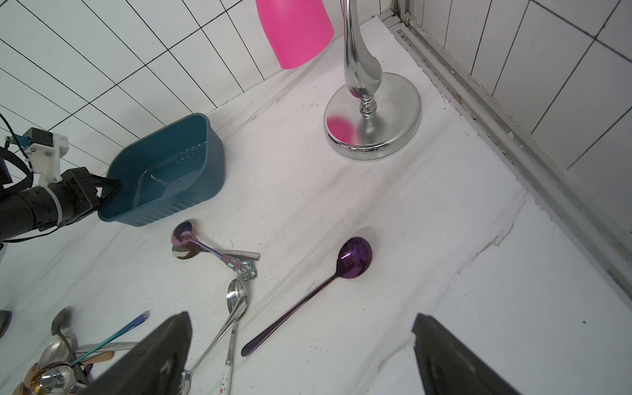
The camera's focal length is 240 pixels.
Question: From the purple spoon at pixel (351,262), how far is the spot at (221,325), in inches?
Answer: approximately 8 inches

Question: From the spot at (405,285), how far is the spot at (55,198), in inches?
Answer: approximately 20 inches

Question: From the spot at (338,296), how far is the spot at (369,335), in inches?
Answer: approximately 2 inches

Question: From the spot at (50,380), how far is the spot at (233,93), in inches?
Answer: approximately 23 inches

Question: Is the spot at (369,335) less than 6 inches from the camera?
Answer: nope

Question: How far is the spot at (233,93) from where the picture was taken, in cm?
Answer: approximately 54 centimetres

